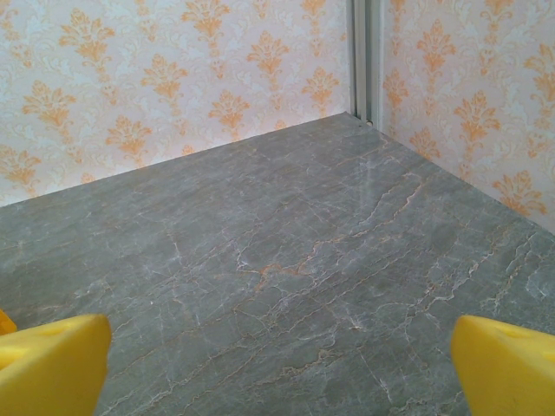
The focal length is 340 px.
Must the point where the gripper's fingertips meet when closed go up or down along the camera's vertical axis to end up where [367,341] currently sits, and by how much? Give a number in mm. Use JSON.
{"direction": "down", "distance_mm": 46}

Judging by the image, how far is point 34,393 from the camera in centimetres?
6.6

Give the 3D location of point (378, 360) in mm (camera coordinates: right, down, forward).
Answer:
(55, 88, 190)

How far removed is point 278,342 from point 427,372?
85 mm

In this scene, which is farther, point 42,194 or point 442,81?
point 42,194

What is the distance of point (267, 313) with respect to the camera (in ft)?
0.750

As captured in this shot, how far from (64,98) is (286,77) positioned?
0.287 metres

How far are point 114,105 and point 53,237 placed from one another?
0.184 m

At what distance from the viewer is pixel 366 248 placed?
26.6 cm

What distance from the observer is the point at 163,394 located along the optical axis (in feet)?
0.629

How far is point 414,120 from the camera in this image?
17.66 inches

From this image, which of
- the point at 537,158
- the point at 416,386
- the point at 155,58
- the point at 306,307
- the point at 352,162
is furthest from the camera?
the point at 155,58

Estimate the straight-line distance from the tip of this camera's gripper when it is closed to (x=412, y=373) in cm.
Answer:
12.6

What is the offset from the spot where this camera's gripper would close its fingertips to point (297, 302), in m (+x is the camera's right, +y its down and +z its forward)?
(0.011, 0.032, 0.139)

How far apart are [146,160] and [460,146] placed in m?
0.403

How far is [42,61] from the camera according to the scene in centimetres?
38.6

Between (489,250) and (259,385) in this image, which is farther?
(489,250)

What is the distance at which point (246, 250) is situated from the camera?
11.19 inches

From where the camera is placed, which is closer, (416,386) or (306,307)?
(416,386)

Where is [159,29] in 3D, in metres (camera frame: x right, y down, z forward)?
(-0.147, -0.213, 0.407)

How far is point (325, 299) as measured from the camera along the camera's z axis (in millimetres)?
231

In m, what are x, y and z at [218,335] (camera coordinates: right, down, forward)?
(-0.041, 0.085, 0.219)

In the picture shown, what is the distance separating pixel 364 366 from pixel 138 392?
0.431 feet

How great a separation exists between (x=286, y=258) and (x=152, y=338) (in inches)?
4.37

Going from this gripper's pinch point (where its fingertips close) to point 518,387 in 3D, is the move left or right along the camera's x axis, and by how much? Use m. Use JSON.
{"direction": "right", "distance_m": 0.048}

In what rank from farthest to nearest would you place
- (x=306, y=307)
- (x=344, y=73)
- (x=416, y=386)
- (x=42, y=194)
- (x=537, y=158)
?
(x=344, y=73) → (x=42, y=194) → (x=537, y=158) → (x=306, y=307) → (x=416, y=386)

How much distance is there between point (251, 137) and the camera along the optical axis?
18.84 inches
